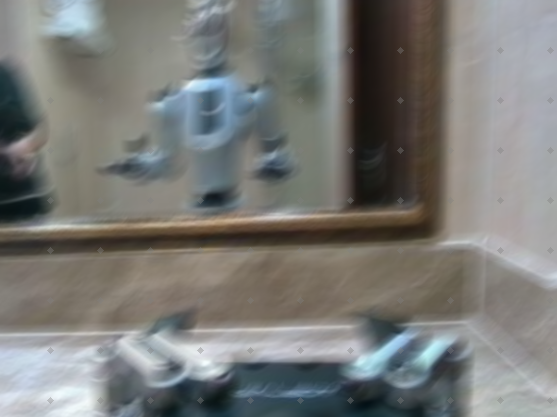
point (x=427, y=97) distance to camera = 70.3 cm
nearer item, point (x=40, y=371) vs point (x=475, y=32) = Point (x=40, y=371)
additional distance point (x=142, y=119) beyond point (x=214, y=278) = 230.3 cm
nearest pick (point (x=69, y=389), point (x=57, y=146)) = Point (x=69, y=389)
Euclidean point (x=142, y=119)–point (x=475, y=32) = 282.9 cm
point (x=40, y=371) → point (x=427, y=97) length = 81.3 cm
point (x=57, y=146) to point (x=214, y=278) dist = 224.8 cm
